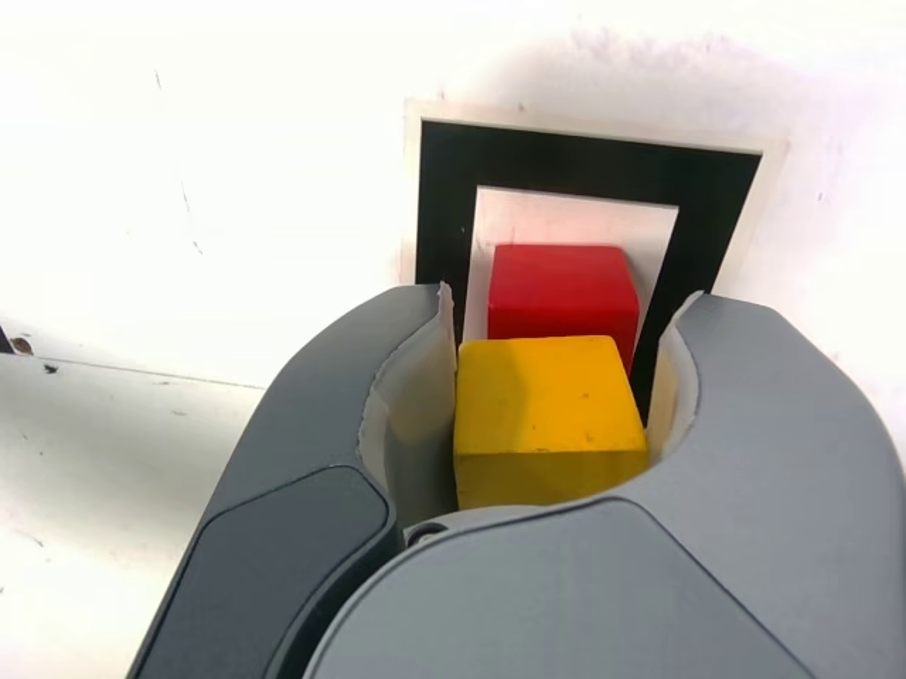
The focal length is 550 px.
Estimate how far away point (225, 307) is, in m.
0.205
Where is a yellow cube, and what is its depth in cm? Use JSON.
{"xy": [548, 432], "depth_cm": 11.3}
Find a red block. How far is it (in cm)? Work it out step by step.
Pixel: (552, 290)
Endpoints: (490, 287), (638, 312)
Size in the image = sqrt((638 - 490)**2 + (312 - 287)**2) = 150 px
Physical size ~ 4.0 cm
Depth = focal length * physical size / size in the image = 550 * 4.0 / 150 = 14.7 cm
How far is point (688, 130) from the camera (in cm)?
15.4
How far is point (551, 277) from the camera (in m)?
0.158
